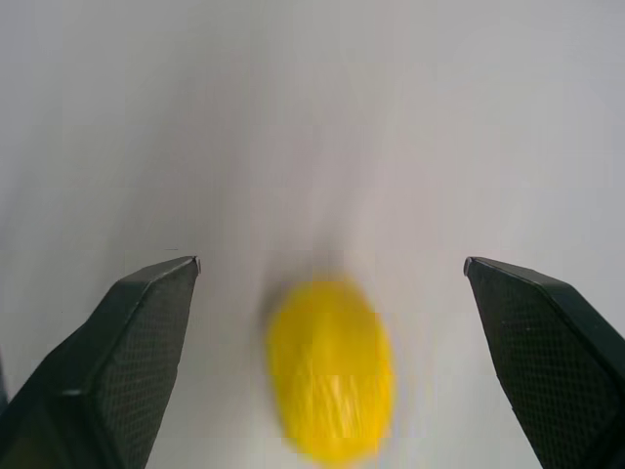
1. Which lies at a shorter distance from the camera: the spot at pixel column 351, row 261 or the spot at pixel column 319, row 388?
The spot at pixel column 319, row 388.
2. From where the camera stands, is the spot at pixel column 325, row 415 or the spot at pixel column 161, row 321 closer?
The spot at pixel column 161, row 321.
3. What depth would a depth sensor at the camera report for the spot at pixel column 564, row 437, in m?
About 0.064 meters.
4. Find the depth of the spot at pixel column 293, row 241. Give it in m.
About 0.185 meters.
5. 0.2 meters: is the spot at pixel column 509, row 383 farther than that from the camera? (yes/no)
No.
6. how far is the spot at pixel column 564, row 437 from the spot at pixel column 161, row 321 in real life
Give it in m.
About 0.074 meters.
